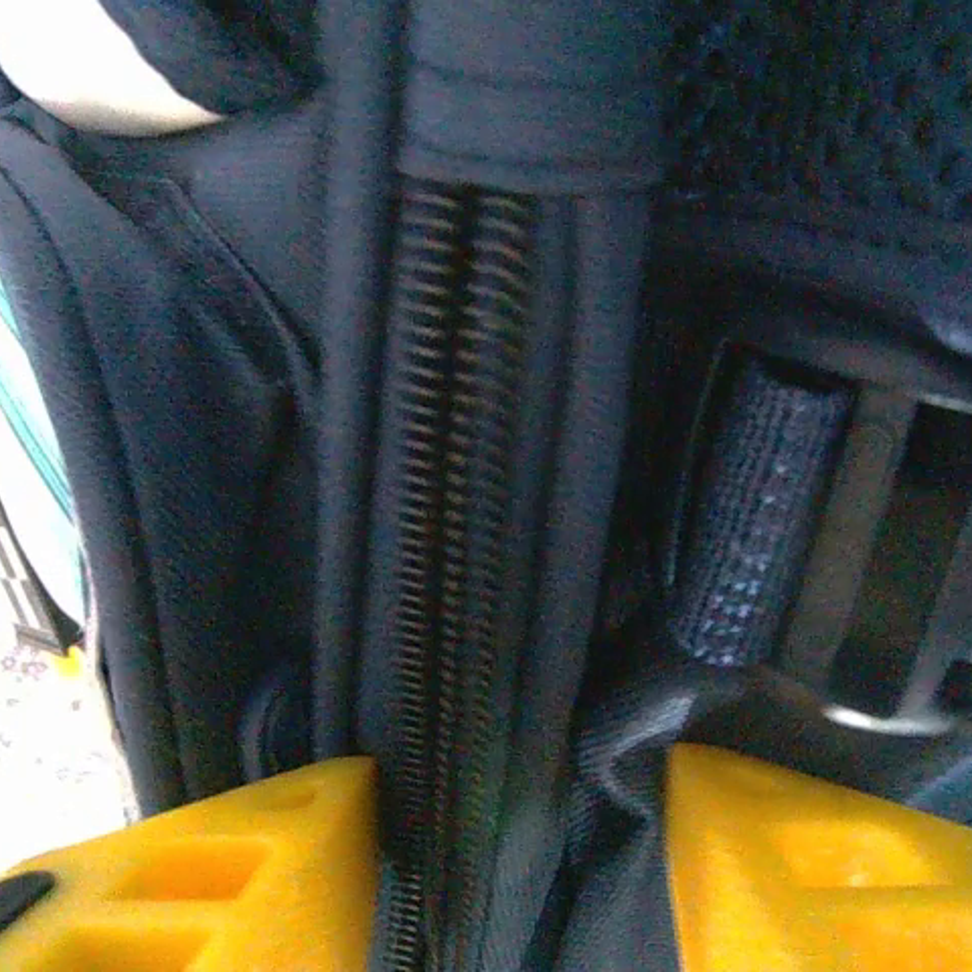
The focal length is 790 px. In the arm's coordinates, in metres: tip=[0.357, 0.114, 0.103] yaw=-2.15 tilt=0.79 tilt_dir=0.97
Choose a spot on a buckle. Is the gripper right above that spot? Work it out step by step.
Buckle: at (930, 588)
Where the gripper would land: (524, 786)
Offset right in the image ≈ 0.033 m
Offset up in the image ≈ 0.032 m
Image right, in the arm's axes = (cos(yaw), sin(yaw)) = (cos(-2.15), sin(-2.15)) = (-0.547, -0.837)
Image up, in the arm's axes = (-sin(yaw), cos(yaw)) = (0.837, -0.547)
Move = offset right · image right + offset up · image up = 0.033 · (-0.547, -0.837) + 0.032 · (0.837, -0.547) = (0.009, -0.045) m
New position = tip + move = (0.357, 0.114) + (0.009, -0.045) = (0.366, 0.069) m
Distance to move = √(0.009² + (-0.045)²) = 0.046 m
Lined up (within 0.02 m)? 0.046 ≥ 0.02, so no
